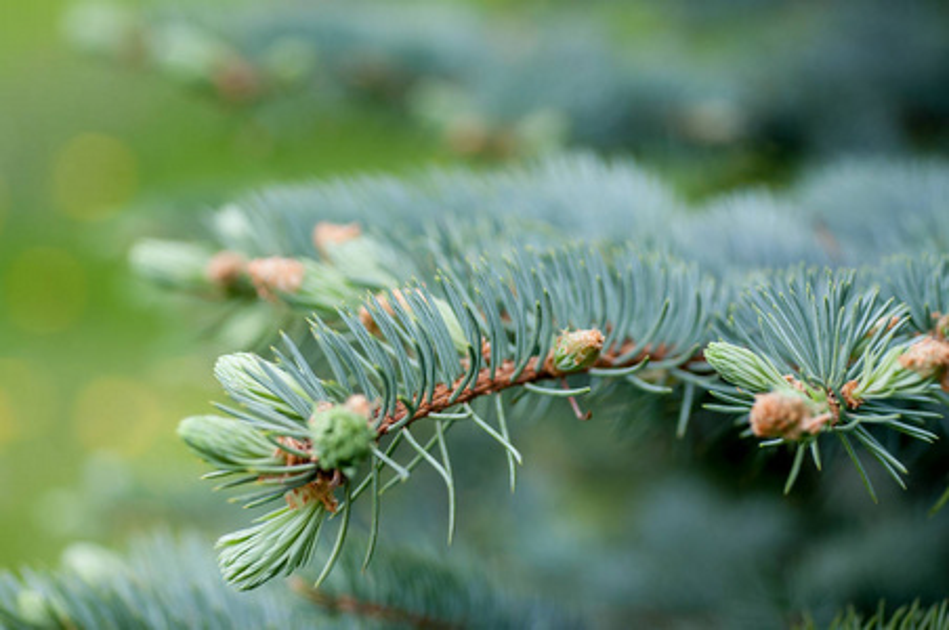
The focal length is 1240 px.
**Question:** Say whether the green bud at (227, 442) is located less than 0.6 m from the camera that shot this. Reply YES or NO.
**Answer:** YES

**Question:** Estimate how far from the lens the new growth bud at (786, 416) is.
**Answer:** ~0.257 m

